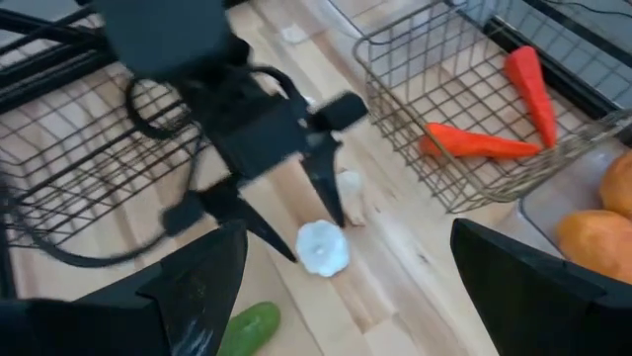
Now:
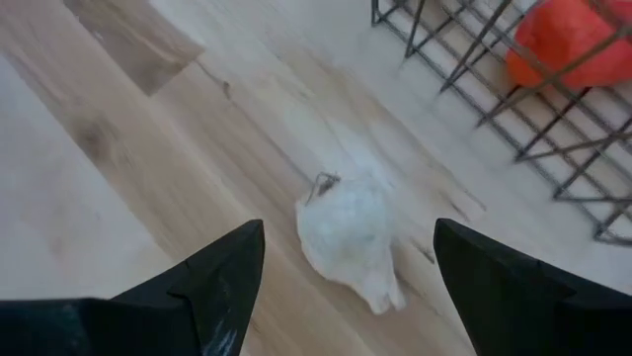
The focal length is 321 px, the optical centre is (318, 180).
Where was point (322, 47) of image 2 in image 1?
[351, 130]
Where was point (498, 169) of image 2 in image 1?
[412, 184]
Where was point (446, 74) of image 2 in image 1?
[398, 147]
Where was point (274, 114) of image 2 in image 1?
hidden
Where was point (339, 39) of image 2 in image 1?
[358, 128]
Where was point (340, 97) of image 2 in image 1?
[354, 149]
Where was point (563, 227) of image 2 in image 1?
[435, 209]
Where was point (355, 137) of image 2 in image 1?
[357, 164]
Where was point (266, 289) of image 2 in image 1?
[312, 212]
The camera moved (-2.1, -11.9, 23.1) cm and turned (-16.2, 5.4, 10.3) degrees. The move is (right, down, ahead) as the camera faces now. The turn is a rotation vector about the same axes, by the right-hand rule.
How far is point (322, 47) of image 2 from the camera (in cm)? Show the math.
Match in image 1: (351, 130)
Lens distortion: small
With the camera's turn undone = (351, 130) rotated by (16.2, -5.4, -10.3) degrees = (303, 28)
Parallax in x = 303 - 322 = -19 px
Pixels from centre = 303 - 318 = -15 px
Depth = (focal length * move right - pixels from centre * move ahead) / parallax = (321 * (-2.1) - (-15) * 23.1) / (-19) = (-674.1 - (-346.5)) / (-19) = -327.6 / (-19) = 17.2 cm
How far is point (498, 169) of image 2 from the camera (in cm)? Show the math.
Match in image 1: (412, 184)
Lens distortion: small
With the camera's turn undone = (412, 184) rotated by (16.2, -5.4, -10.3) degrees = (374, 78)
Parallax in x = 374 - 498 = -124 px
Pixels from centre = 374 - 318 = 56 px
Depth = (focal length * move right - pixels from centre * move ahead) / parallax = (321 * (-2.1) - 56 * 23.1) / (-124) = (-674.1 - 1293.6) / (-124) = -1967.7 / (-124) = 15.9 cm
